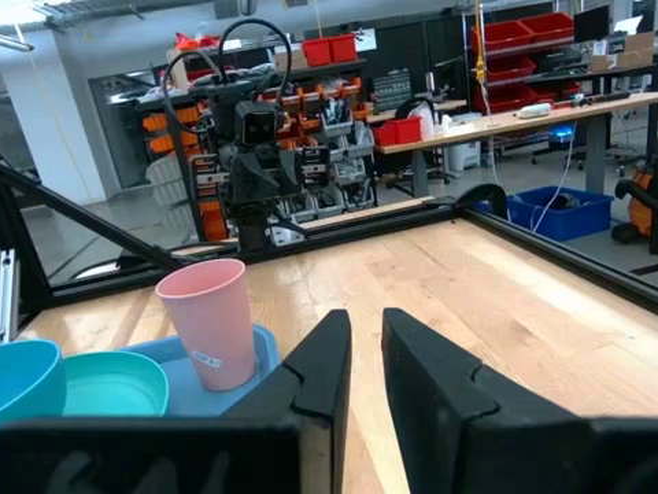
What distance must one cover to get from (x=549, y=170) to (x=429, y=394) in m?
3.69

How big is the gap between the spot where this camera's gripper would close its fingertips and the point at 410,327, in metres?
0.02

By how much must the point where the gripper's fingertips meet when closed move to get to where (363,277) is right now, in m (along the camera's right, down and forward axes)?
(0.039, 0.023, 0.495)

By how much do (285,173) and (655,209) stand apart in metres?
2.16

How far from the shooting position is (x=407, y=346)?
82 mm

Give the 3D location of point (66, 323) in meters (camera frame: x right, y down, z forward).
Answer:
(-0.376, 0.109, 0.622)

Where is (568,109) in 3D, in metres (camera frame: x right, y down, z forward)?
(1.315, -0.757, 2.455)

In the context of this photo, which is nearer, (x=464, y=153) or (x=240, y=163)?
(x=240, y=163)

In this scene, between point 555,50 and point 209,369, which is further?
point 555,50

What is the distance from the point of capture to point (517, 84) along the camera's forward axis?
321.1cm

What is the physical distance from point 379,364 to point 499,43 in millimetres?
3499

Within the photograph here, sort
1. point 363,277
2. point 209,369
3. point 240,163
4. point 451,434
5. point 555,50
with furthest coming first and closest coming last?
point 555,50, point 363,277, point 240,163, point 209,369, point 451,434

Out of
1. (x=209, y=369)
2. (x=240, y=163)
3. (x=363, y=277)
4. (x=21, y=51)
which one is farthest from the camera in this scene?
(x=21, y=51)

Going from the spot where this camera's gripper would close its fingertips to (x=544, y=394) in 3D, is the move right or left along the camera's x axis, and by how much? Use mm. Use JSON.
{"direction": "right", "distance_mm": 158}

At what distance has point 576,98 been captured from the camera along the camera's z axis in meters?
2.74

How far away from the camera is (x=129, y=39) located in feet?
14.19

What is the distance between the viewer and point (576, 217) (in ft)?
7.87

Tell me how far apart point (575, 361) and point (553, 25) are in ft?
12.32

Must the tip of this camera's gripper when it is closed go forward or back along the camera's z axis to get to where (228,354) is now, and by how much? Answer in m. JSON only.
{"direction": "forward", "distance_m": 0.287}

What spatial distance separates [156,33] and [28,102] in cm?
143.3

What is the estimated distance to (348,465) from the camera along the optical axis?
1.015ft

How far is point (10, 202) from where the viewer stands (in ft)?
2.07

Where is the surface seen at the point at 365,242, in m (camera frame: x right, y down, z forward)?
(0.060, -0.008, 0.744)

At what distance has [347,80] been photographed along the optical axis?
83.72 inches

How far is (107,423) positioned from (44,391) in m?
0.36

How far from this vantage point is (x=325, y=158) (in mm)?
594

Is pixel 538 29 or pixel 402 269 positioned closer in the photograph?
pixel 402 269
